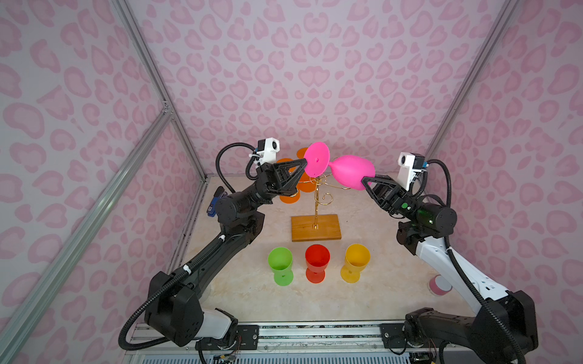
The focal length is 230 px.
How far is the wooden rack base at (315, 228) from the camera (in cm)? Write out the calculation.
Actual span ≈ 21.5 cm
Edge pixels: (291, 229), (339, 226)
Span in the image = √((339 - 291)² + (229 - 226)²) = 48 px
Depth = focal length × actual span / span in the image = 230 × 21.5 / 48 = 103.0 cm
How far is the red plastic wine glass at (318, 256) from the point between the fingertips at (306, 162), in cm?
40.6
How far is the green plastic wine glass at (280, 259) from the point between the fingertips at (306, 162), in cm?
44.6
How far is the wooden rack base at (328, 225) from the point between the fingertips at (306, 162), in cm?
55.9
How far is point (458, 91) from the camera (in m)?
0.917
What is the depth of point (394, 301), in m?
0.830
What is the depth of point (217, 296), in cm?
83.8
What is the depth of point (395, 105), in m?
0.973
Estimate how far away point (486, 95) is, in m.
0.831
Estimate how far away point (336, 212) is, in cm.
106.1
